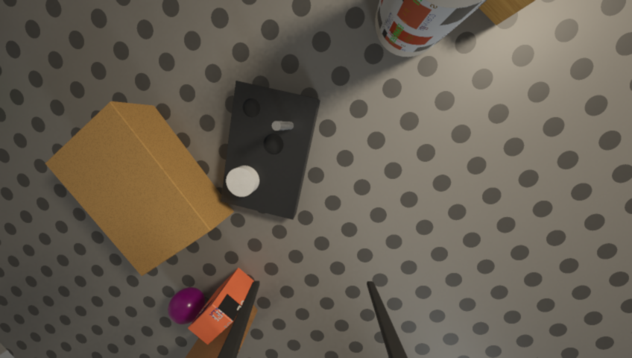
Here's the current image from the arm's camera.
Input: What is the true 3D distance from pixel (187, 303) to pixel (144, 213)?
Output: roughly 4.7 inches
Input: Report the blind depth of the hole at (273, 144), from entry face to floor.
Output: roughly 0.3 inches
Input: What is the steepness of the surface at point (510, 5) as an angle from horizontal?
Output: roughly 90 deg
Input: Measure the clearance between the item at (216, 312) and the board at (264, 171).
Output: roughly 3.4 inches
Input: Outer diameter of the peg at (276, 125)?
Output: roughly 0.3 inches
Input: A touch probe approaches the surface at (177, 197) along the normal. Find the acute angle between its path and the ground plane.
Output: roughly 90 deg
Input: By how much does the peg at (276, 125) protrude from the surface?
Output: roughly 1.9 inches
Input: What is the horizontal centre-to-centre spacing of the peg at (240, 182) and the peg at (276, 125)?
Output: roughly 2.8 inches
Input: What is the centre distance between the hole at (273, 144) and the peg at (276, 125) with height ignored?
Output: roughly 1.0 inches
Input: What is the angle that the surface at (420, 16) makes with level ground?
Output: roughly 90 deg
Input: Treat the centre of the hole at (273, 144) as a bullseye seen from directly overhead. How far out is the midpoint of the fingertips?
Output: roughly 4.2 inches
